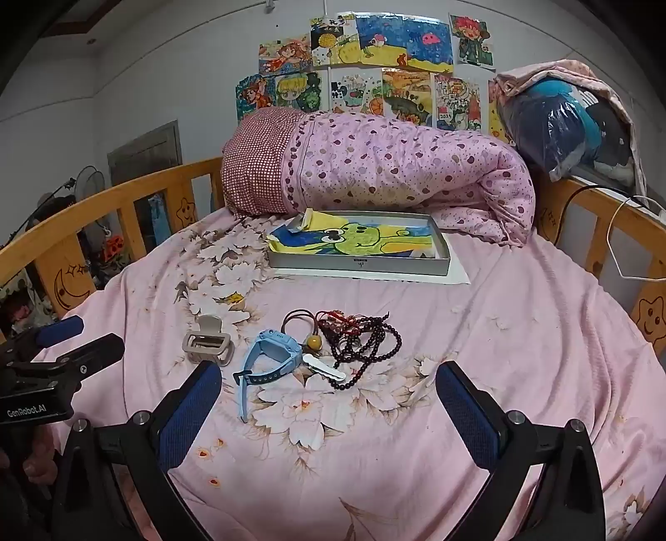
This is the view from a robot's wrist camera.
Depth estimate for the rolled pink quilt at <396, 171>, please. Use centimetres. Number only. 55.6
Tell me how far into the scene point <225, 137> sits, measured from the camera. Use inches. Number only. 48.8
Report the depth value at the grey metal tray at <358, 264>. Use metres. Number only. 0.458
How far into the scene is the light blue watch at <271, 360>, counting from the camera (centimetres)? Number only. 29.6
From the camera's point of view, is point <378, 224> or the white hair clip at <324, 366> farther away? point <378, 224>
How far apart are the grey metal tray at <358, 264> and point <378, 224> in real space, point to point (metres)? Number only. 0.242
